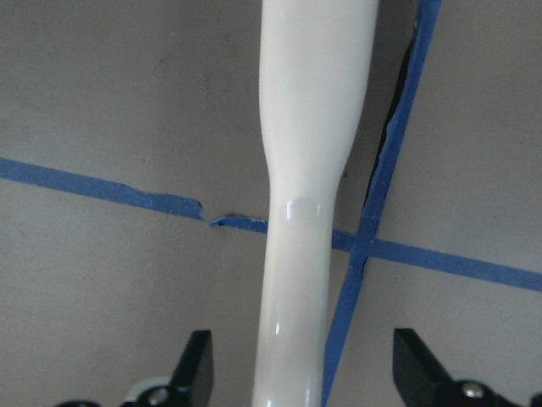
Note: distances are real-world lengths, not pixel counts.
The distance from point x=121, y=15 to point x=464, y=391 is 195 millimetres.
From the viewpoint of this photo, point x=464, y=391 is 105 millimetres away.
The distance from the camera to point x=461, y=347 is 214 millimetres.
